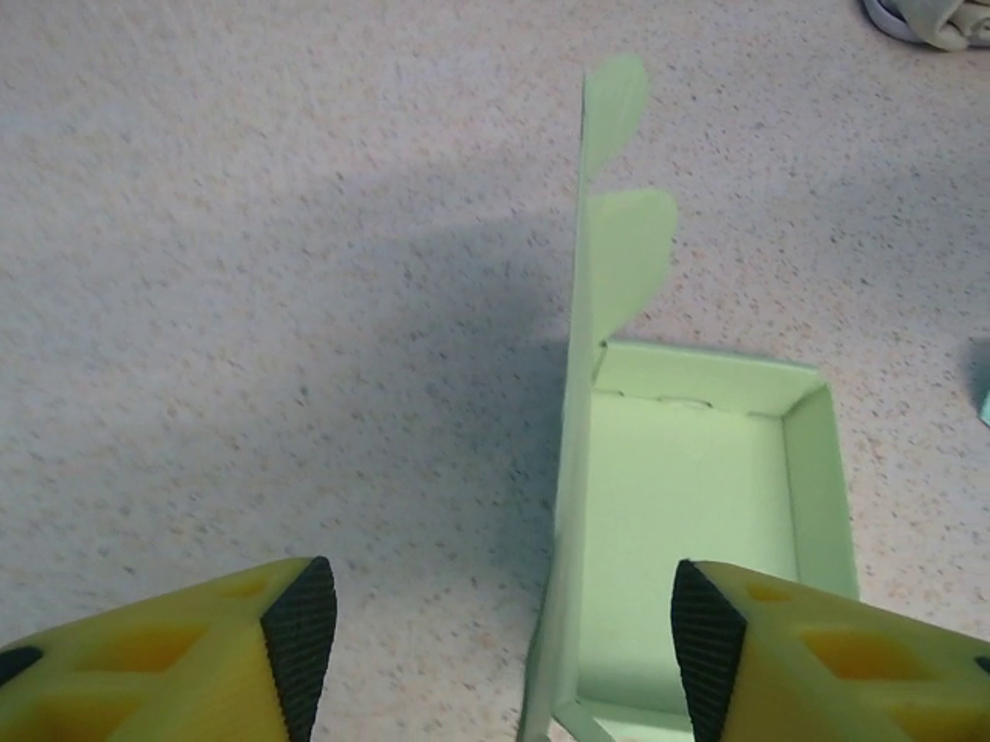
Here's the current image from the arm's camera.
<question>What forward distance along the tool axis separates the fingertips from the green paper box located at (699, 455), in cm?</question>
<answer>17.7 centimetres along the approach axis.</answer>
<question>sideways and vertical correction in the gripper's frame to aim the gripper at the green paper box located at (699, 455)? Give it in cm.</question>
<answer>Shift 9.6 centimetres right and 9.8 centimetres down.</answer>
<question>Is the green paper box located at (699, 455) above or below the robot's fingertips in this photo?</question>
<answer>The green paper box located at (699, 455) appears above the robot's fingertips in the photo.</answer>
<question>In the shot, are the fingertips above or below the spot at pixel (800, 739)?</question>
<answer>In the shot, the fingertips are above the spot at pixel (800, 739).</answer>
